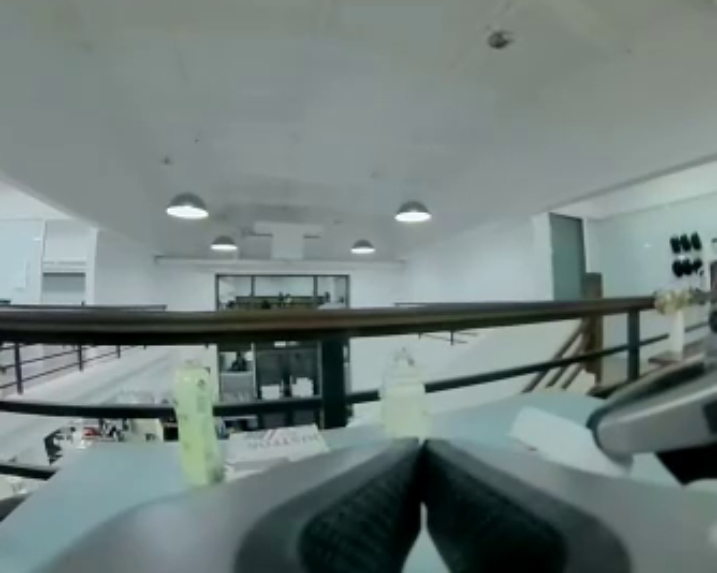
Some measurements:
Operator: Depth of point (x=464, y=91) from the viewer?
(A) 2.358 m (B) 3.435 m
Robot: (B) 3.435 m
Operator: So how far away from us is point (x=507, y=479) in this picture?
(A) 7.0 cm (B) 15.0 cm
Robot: (A) 7.0 cm
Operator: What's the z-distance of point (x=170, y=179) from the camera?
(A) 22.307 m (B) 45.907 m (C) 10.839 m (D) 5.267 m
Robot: (D) 5.267 m
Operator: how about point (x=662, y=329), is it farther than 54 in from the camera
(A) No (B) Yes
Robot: (B) Yes
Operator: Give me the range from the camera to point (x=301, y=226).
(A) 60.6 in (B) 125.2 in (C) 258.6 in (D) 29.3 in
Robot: (C) 258.6 in
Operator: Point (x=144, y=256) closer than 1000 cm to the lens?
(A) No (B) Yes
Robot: (B) Yes
